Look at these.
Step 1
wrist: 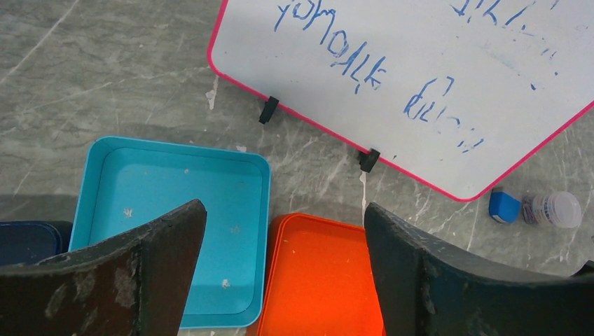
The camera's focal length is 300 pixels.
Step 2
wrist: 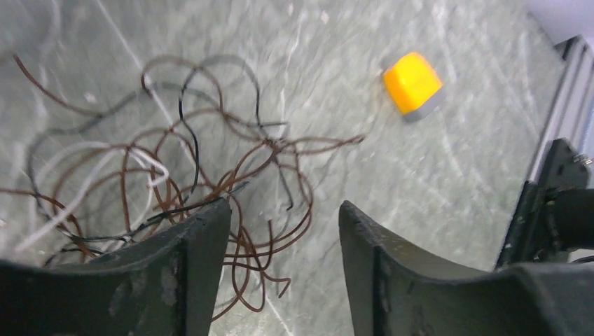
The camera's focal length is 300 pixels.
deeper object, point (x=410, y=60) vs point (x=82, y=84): point (x=410, y=60)
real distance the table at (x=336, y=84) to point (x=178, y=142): 5.3 in
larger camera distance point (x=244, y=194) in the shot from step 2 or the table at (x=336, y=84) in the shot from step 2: the table at (x=336, y=84) in the shot from step 2
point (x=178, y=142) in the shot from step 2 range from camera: 7.6 in
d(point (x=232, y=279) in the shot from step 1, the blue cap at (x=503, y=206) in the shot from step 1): 17.2 in
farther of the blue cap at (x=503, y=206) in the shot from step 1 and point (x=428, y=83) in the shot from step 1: the blue cap at (x=503, y=206) in the shot from step 1
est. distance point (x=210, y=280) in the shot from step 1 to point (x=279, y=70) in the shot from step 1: 10.3 in
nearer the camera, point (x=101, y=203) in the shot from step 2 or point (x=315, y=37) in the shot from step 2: point (x=101, y=203) in the shot from step 2
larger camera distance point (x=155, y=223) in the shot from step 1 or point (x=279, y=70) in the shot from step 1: point (x=279, y=70) in the shot from step 1
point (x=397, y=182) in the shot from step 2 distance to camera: 10.3 in
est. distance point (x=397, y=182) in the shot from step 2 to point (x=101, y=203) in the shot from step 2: 8.6 in
